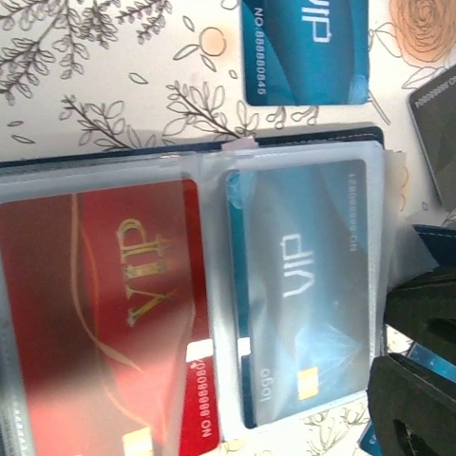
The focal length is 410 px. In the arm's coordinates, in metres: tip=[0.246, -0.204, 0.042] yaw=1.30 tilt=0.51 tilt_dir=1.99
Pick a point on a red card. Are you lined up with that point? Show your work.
Red card: at (99, 305)
Spot straight below the gripper: (146, 340)
Gap right in the image ~ -0.014 m
Gap up in the image ~ 0.012 m
Image right, in the arm's axes = (cos(yaw), sin(yaw)) = (cos(1.30), sin(1.30)) = (0.267, 0.964)
Image up, in the arm's axes = (-sin(yaw), cos(yaw)) = (-0.964, 0.267)
Move = gap right * image right + gap up * image up = -0.014 * (0.267, 0.964) + 0.012 * (-0.964, 0.267) = (-0.015, -0.010) m
New position = tip + move = (0.246, -0.204) + (-0.015, -0.010) = (0.231, -0.214) m
Distance to move = sqrt((-0.015)**2 + (-0.010)**2) = 0.018 m
Lined up (within 0.02 m)? 0.018 < 0.02, so yes
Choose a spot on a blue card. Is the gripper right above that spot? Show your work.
Blue card: at (302, 285)
Spot straight below the gripper: (146, 340)
Gap right in the image ~ 0.056 m
Gap up in the image ~ 0.009 m
Image right, in the arm's axes = (cos(yaw), sin(yaw)) = (cos(1.30), sin(1.30)) = (0.267, 0.964)
Image up, in the arm's axes = (-sin(yaw), cos(yaw)) = (-0.964, 0.267)
Move = gap right * image right + gap up * image up = 0.056 * (0.267, 0.964) + 0.009 * (-0.964, 0.267) = (0.006, 0.056) m
New position = tip + move = (0.246, -0.204) + (0.006, 0.056) = (0.252, -0.148) m
Distance to move = sqrt(0.006**2 + 0.056**2) = 0.056 m
Lined up (within 0.02 m)? 0.056 >= 0.02, so no
